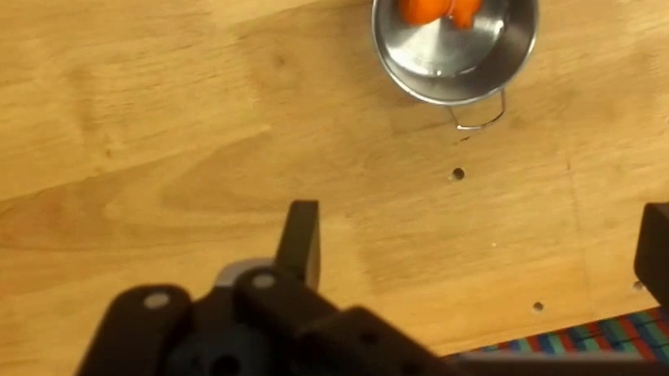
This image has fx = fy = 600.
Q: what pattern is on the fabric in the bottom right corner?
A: multicolored stripes
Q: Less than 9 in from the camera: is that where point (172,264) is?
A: nope
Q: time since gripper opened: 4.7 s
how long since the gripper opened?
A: 4.7 s
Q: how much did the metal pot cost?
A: Can't tell the price of the pot from a photo.
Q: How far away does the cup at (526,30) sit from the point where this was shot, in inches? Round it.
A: around 14 in
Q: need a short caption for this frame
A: Gripper over a wooden table with a metal pot
